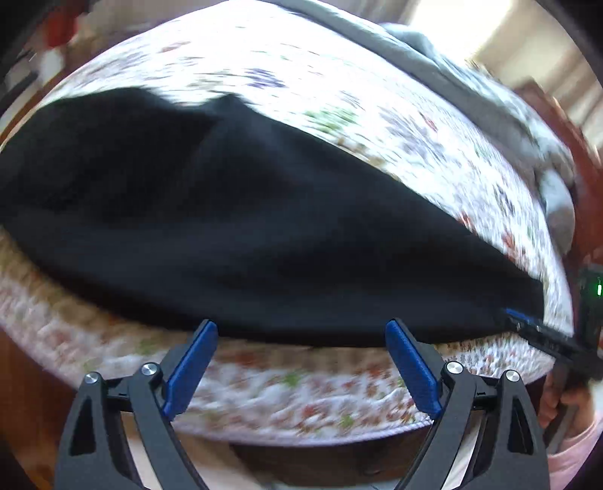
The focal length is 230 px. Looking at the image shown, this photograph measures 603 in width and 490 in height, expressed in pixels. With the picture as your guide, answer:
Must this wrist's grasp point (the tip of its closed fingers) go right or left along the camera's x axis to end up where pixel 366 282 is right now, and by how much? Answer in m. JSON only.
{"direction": "right", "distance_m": 0.055}

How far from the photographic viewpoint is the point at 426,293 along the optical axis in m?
0.209

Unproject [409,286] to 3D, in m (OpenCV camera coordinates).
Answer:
(0.105, 0.029, 0.205)

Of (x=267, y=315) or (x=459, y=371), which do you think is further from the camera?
(x=267, y=315)

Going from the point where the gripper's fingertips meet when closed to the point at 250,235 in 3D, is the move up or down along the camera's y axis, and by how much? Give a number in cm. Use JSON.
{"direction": "up", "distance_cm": 5.0}

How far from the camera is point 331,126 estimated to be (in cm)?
27.0

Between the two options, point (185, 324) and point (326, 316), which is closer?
point (185, 324)

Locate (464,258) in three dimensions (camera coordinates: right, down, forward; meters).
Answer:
(0.203, 0.002, 0.238)

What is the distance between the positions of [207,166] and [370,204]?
0.484ft

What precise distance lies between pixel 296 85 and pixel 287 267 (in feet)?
1.009

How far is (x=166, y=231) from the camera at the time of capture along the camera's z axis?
0.487 ft

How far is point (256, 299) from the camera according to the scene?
0.506 ft

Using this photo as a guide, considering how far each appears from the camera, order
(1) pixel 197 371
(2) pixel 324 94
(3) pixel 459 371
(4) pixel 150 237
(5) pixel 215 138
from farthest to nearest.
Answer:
(2) pixel 324 94 → (5) pixel 215 138 → (4) pixel 150 237 → (1) pixel 197 371 → (3) pixel 459 371

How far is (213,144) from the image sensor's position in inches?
6.76

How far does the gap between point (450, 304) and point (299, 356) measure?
17.7 cm

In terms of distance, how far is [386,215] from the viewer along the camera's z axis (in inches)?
8.14

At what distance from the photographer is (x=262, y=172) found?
18.4 centimetres

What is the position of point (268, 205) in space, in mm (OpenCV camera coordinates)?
(-26, -40, 179)

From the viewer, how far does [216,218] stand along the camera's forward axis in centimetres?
16.5

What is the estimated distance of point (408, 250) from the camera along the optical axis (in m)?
0.211

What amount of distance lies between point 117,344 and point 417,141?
47.4 centimetres

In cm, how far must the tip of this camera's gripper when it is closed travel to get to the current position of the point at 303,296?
3.7

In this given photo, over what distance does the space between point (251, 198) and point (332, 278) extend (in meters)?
0.091

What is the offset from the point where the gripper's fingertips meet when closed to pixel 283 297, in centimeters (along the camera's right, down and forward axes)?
(-1.2, -0.6, 3.1)

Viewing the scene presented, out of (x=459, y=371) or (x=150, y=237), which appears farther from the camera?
(x=150, y=237)

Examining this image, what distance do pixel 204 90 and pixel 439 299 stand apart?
381 millimetres

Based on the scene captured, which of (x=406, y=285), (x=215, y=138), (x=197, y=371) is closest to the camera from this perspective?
(x=197, y=371)
